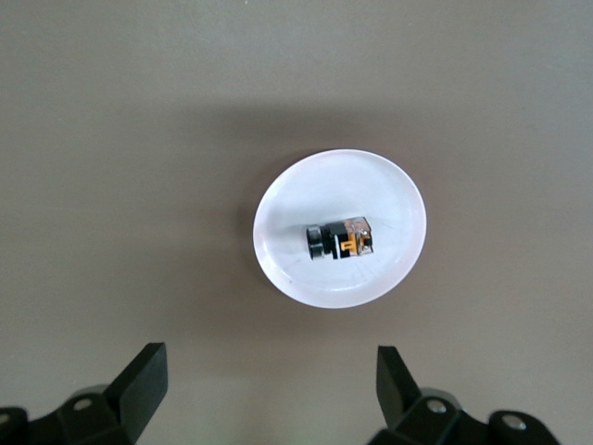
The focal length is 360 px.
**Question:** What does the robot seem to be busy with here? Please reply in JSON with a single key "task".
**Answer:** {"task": "possibly picking up an object or having just put it down, as the open gripper is near it"}

**Question:** When you look at this picture and think about how far things are from the camera, which would you say is nearer, the spot at (271, 241) or the spot at (576, 364)?
**Answer:** the spot at (271, 241)

**Question:** At what distance from the camera does the spot at (95, 251) appear? Answer in millimetres. A rough figure will do.
**Answer:** 395mm

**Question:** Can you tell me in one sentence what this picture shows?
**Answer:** A small black, orange and clear part lies on a round white plate on a plain greyish-beige surface, with two black gripper fingers at the bottom edge.

**Question:** How far away does the spot @ (340, 239) sit from the point where this was shot? Answer in millimetres. A rough figure will do.
**Answer:** 367mm

**Question:** For this image, is the camera closer to the spot at (572, 237) or not, when compared with the spot at (140, 357)?
**Answer:** nope

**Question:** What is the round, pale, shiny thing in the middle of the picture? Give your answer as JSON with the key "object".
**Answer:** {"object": "plate"}

